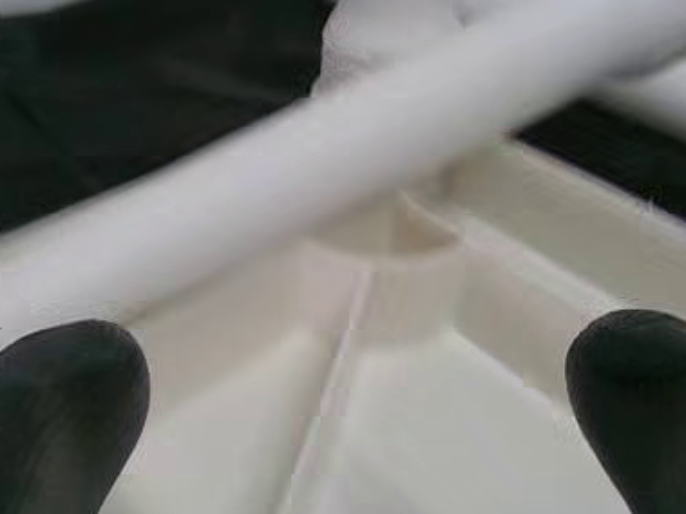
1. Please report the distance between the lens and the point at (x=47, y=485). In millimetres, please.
I'd say 66 mm.
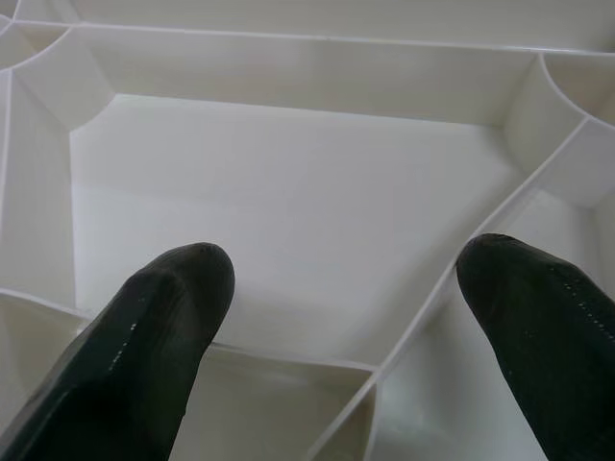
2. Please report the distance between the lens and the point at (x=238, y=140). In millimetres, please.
I'd say 161 mm.
